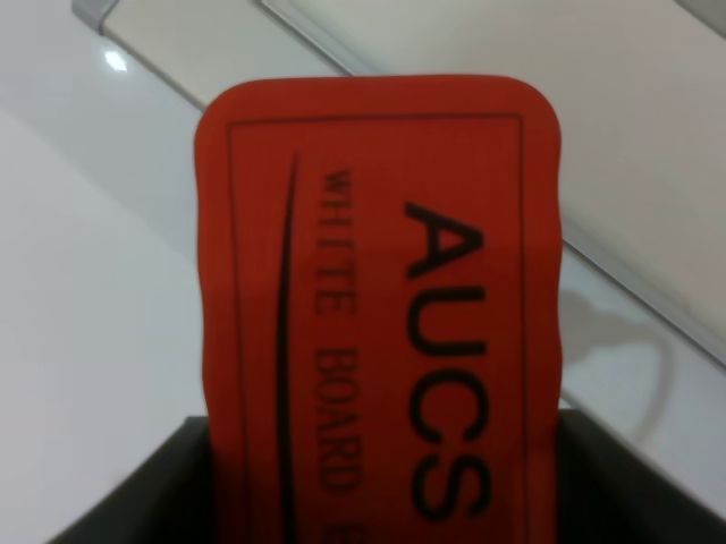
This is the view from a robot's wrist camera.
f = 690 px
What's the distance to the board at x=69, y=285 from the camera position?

265 mm

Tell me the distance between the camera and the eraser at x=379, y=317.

98 mm

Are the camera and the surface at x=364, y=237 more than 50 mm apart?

Yes

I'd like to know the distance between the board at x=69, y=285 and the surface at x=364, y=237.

202 mm

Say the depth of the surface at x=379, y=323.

98 mm

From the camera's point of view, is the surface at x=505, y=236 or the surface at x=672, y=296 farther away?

The surface at x=672, y=296

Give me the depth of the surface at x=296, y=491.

99 mm

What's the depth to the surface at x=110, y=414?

266 mm

